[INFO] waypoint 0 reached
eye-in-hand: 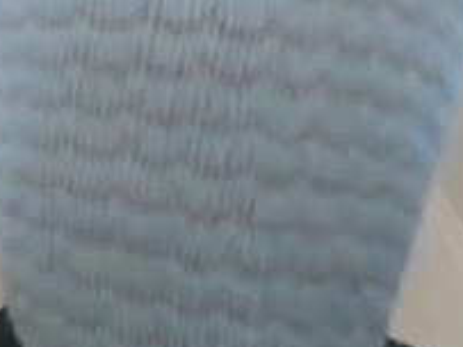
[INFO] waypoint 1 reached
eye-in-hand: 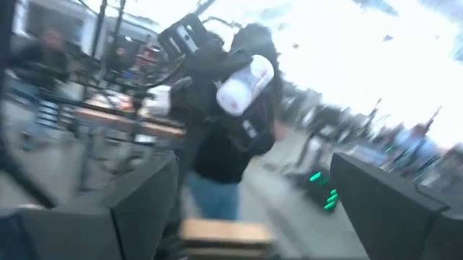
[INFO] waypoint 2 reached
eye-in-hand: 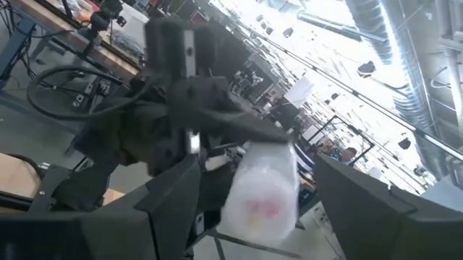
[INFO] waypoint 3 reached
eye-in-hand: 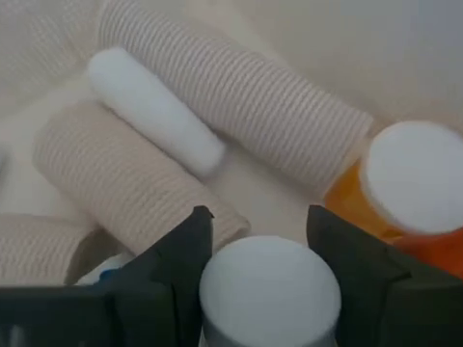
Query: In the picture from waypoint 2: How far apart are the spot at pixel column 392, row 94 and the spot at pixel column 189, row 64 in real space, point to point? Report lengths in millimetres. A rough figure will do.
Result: 3479
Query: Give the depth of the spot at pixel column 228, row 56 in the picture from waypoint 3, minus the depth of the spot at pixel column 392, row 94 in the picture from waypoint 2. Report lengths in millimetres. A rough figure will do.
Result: -2779
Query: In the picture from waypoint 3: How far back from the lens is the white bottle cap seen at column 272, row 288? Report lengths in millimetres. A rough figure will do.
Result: 72
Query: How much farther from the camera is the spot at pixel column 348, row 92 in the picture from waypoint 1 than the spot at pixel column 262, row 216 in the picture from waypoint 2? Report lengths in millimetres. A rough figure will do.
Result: 3607
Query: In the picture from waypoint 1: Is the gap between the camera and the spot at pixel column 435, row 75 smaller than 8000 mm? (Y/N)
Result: Y
